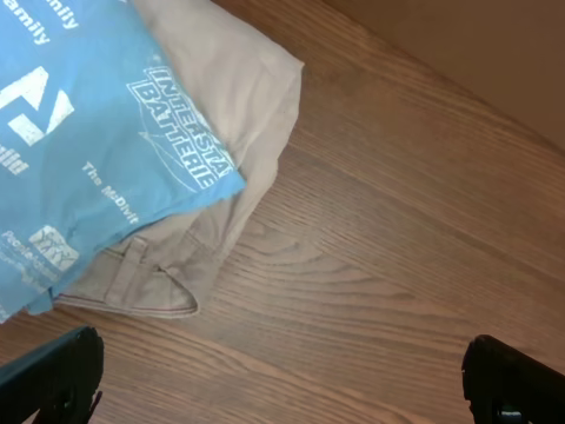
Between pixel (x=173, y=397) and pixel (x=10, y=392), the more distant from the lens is pixel (x=173, y=397).
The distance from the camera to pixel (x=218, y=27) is 31 centimeters.
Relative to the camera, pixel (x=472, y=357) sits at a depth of 9 centimeters.
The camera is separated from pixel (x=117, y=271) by 29 centimeters.
